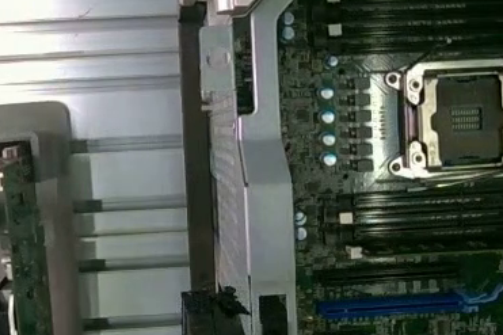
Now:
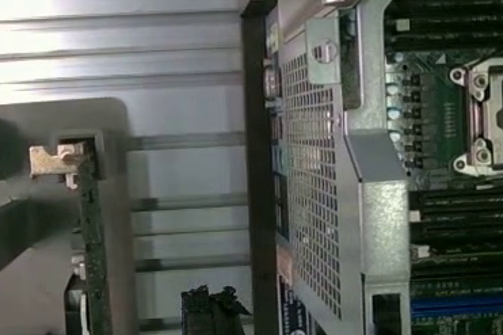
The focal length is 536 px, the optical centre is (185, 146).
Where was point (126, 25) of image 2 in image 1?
[69, 29]
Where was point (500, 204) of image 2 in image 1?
[436, 206]
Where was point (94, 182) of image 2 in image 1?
[28, 184]
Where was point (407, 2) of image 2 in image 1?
[340, 7]
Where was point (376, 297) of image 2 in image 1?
[262, 298]
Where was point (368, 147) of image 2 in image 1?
[258, 152]
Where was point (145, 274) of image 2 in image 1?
[88, 275]
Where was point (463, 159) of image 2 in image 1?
[398, 161]
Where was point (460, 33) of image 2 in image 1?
[395, 37]
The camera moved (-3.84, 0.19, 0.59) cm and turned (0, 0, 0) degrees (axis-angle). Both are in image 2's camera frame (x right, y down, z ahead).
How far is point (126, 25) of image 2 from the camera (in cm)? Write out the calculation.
In image 1: (69, 29)
Lens distortion: small
Corrected for the turn = (69, 29) rotated by (0, 0, 0) degrees = (69, 29)
Shift in x = 69 - 126 = -57 px
Pixels from centre = 69 - 185 = -116 px
Depth = (focal length × move right - pixels from centre × move ahead) / shift = (536 × (-3.84) - (-116) × 0.59) / (-57) = (-2058.24 - (-68.44)) / (-57) = -1989.8 / (-57) = 34.9 cm
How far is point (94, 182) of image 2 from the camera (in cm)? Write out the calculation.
In image 1: (28, 184)
Lens distortion: small
Corrected for the turn = (28, 184) rotated by (0, 0, 0) degrees = (28, 184)
Shift in x = 28 - 94 = -66 px
Pixels from centre = 28 - 185 = -157 px
Depth = (focal length × move right - pixels from centre × move ahead) / shift = (536 × (-3.84) - (-157) × 0.59) / (-66) = (-2058.24 - (-92.63)) / (-66) = -1965.61 / (-66) = 29.8 cm
